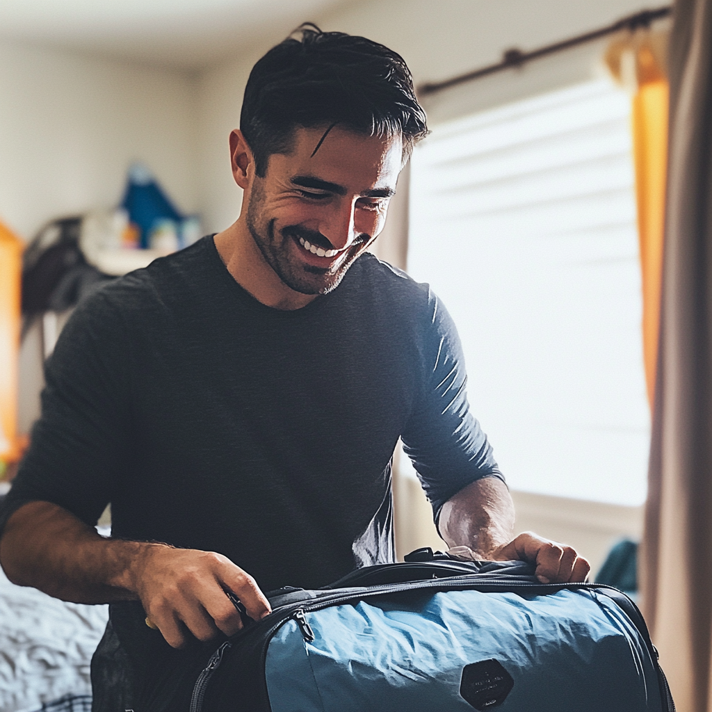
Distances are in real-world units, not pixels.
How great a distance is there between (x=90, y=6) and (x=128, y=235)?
0.91 metres

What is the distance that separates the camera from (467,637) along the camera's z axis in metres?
0.66

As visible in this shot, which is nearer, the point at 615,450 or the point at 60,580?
the point at 60,580

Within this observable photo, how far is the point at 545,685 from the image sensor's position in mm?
664

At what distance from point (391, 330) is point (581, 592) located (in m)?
0.38

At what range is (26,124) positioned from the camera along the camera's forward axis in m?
3.28

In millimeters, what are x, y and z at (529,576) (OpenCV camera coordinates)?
(171, 217, 788)

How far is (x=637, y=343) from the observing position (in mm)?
2191

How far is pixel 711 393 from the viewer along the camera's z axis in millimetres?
1878

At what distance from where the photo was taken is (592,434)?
7.63 feet

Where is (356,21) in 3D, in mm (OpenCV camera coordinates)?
(1, -1188, 2840)

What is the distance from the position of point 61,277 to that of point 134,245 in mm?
373

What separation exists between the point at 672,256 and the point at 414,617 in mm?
1506

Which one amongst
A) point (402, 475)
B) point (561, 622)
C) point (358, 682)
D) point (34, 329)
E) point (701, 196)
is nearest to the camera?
point (358, 682)

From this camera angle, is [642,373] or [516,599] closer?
[516,599]

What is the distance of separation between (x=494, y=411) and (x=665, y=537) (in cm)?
76

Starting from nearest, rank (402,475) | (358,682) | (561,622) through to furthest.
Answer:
(358,682)
(561,622)
(402,475)

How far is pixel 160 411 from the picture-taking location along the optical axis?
2.69ft

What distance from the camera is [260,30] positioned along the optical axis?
9.91ft

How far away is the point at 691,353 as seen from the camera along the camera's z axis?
6.25ft

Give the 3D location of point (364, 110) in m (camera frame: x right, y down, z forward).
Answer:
(0.01, -0.24, 0.80)

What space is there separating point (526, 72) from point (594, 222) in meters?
0.50

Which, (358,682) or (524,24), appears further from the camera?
(524,24)
